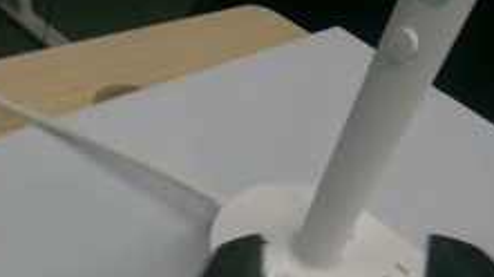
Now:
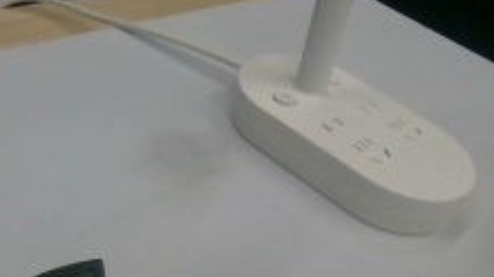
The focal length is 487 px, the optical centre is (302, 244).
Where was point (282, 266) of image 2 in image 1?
out of view
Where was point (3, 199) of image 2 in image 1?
out of view
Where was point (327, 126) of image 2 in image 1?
out of view
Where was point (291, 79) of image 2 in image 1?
[290, 237]
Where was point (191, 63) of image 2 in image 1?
[145, 185]
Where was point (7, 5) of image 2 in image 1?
out of view
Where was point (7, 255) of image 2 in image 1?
out of view
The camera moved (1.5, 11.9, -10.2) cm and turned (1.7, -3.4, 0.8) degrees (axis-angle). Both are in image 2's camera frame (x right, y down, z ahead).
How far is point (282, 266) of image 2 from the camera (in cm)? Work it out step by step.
In image 1: out of view, so can't triangulate
Depth ≈ 26.1 cm
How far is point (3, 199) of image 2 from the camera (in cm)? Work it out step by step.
In image 1: out of view, so can't triangulate
Depth ≈ 24.7 cm
